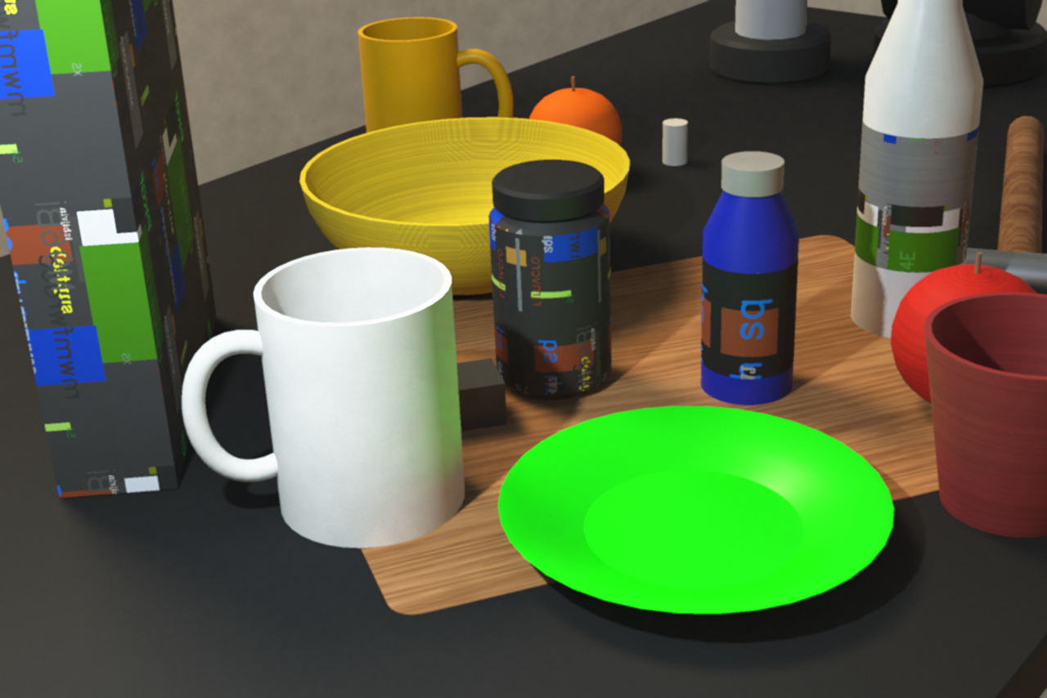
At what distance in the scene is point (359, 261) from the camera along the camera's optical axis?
685 millimetres

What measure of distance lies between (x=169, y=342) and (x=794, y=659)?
32.9 cm

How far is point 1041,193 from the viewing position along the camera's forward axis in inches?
38.14

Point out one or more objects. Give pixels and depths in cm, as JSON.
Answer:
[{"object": "cap", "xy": [675, 141], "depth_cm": 109.0}, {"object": "jar", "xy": [550, 278], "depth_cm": 73.8}]

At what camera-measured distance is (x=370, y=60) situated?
40.02 inches

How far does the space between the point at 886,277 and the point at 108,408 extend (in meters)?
0.411

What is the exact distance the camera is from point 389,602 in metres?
0.618

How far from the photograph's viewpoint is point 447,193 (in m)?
0.996

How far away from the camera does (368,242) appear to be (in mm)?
845

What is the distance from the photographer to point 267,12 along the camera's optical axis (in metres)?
3.484

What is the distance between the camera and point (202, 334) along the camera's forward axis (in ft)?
2.696

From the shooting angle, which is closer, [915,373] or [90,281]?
[90,281]

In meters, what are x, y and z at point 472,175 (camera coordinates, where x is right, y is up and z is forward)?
(-0.034, 0.116, 1.001)

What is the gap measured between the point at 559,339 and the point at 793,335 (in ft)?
0.389

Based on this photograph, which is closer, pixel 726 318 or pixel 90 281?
pixel 90 281

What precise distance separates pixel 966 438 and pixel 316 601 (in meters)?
0.280

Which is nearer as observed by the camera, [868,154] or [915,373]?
[915,373]

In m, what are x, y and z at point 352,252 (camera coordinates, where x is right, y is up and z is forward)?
(-0.078, 0.044, 0.683)
